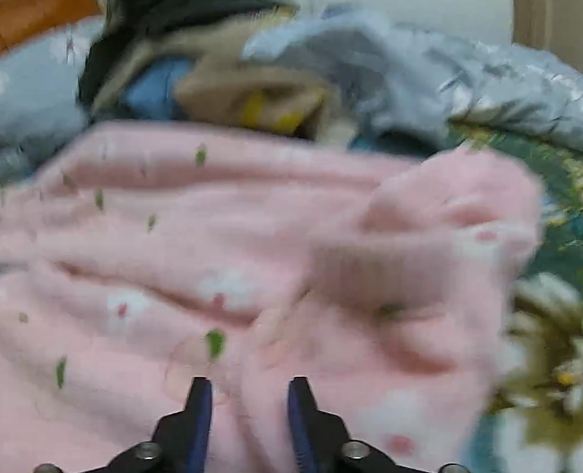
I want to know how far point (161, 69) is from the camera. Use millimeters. 353
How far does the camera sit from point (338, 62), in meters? 0.349
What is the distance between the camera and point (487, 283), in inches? 5.4
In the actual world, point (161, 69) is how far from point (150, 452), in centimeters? 40.7
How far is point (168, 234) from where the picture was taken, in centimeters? 24.2
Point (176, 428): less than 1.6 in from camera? nope
